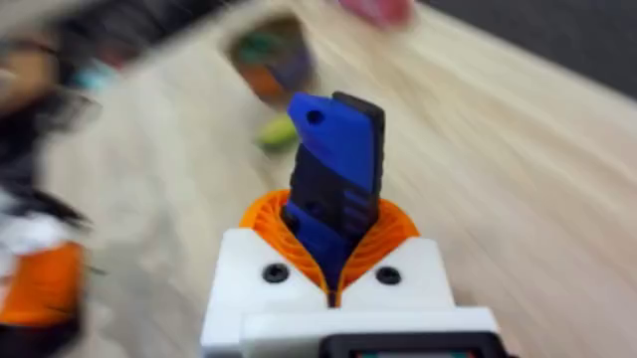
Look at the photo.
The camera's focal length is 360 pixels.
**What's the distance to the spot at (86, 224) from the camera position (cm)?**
57.2 centimeters

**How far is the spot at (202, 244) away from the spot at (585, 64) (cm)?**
186.9 centimeters

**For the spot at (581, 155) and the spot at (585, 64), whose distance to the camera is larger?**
the spot at (585, 64)

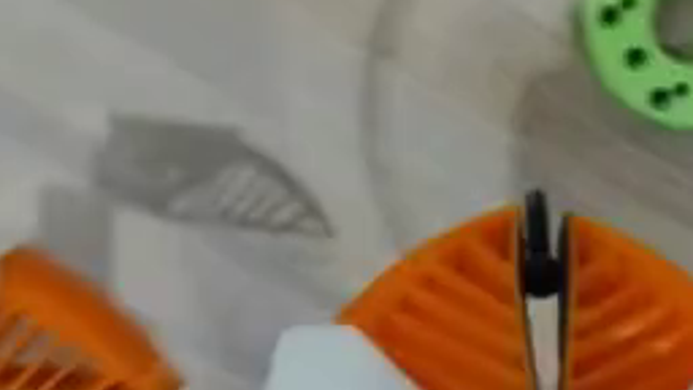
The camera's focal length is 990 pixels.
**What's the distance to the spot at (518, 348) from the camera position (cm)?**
16.2 centimeters

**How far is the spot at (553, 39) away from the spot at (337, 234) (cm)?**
12.7 centimeters

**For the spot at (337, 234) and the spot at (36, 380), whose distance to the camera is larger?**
the spot at (337, 234)

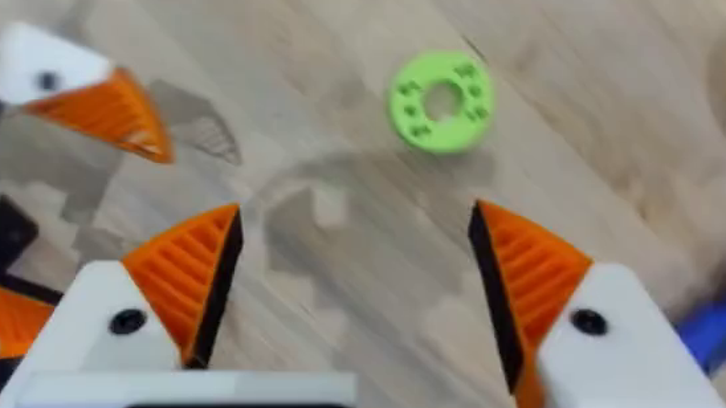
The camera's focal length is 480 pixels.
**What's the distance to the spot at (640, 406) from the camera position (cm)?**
10.8 centimeters

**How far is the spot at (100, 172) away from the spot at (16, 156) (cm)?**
7.2 centimeters

